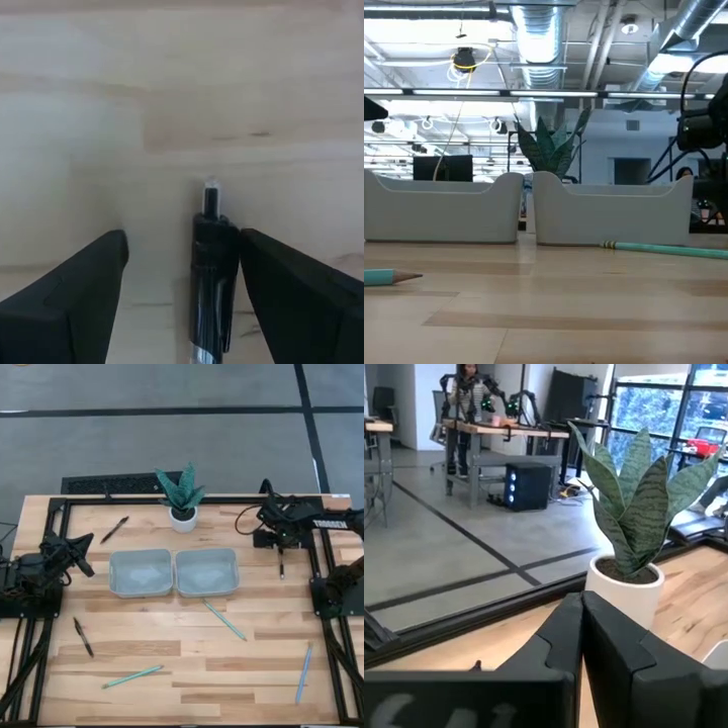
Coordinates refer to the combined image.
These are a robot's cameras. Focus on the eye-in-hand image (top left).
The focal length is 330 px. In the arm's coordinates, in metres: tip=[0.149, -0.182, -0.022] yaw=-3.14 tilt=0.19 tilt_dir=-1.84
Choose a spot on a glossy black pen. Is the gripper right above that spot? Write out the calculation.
Glossy black pen: pixel (214, 273)
Spot straight below the gripper: (180, 239)
Offset right in the picture: about 0.008 m
Offset up in the picture: about -0.007 m
Picture right, in the arm's axes = (cos(yaw), sin(yaw)) = (cos(-3.14), sin(-3.14)) = (-1.000, -0.002)
Picture up, in the arm's axes = (-sin(yaw), cos(yaw)) = (0.002, -1.000)
Move = offset right * picture right + offset up * picture up = 0.008 * (-1.000, -0.002) + (-0.007) * (0.002, -1.000) = (-0.008, 0.007) m
Target = tip + move = (0.149, -0.182) + (-0.008, 0.007) = (0.141, -0.175) m
Length of the move = sqrt((-0.008)^2 + 0.007^2) = 0.011 m
Lined up (within 0.02 m)? 0.011 < 0.02, so yes
